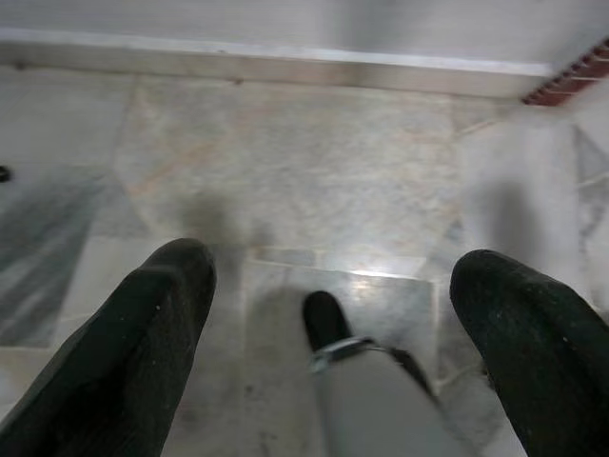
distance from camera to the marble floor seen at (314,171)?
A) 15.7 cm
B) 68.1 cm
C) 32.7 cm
B
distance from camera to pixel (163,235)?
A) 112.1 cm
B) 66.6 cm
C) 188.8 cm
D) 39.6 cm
B
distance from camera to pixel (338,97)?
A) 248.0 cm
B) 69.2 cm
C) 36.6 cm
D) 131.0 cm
B
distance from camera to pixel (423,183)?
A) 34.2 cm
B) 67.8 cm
B
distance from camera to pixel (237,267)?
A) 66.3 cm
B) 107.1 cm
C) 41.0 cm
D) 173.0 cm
A
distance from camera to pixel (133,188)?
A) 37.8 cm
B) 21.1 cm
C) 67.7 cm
C
